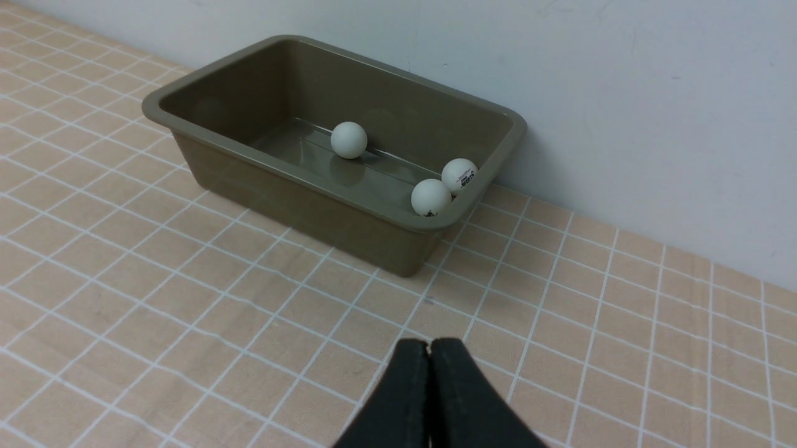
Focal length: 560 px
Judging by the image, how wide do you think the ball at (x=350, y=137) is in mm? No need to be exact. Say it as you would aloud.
thirty-nine millimetres
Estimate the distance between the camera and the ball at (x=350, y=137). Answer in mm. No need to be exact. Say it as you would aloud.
six hundred five millimetres
